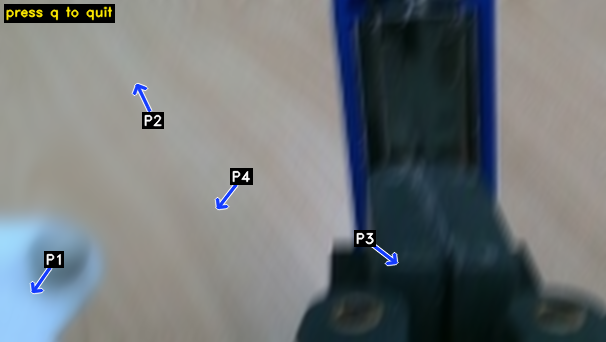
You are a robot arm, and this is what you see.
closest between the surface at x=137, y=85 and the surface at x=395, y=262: surface at x=395, y=262
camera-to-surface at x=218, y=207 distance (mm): 233
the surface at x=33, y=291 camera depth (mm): 63
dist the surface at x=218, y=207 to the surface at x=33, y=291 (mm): 170
